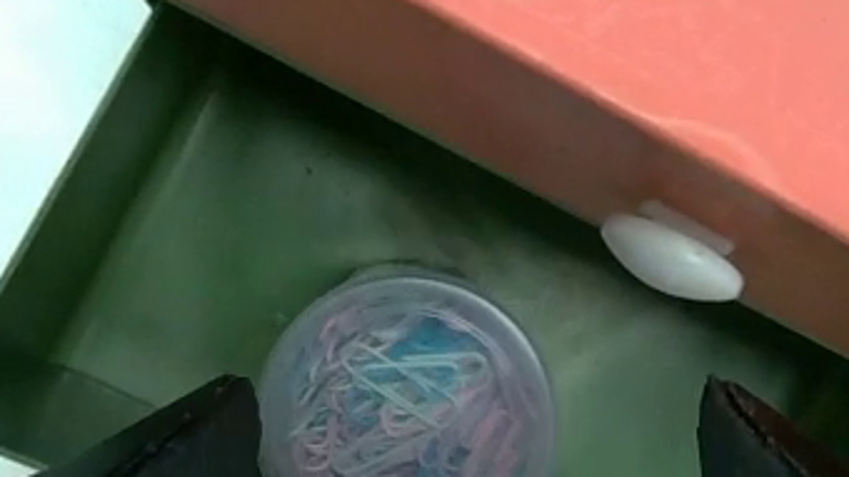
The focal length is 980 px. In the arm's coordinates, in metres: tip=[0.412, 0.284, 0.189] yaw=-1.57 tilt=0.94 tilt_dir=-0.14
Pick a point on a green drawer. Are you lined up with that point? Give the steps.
Green drawer: at (225, 191)
Going straight down, the gripper lands at: (438, 380)
Error right in the picture ≈ -0.048 m
Error up in the picture ≈ 0.043 m
Picture right, in the arm's axes = (cos(yaw), sin(yaw)) = (cos(-1.57), sin(-1.57)) = (0.001, -1.000)
Picture up, in the arm's axes = (-sin(yaw), cos(yaw)) = (1.000, 0.001)
Move = error right × picture right + error up × picture up = -0.048 × (0.001, -1.000) + 0.043 × (1.000, 0.001) = (0.043, 0.048) m
New position = tip + move = (0.412, 0.284) + (0.043, 0.048) = (0.455, 0.332) m
Distance to move = √(0.043² + 0.048²) = 0.064 m
Lined up (within 0.02 m)? 0.064 ≥ 0.02, so no
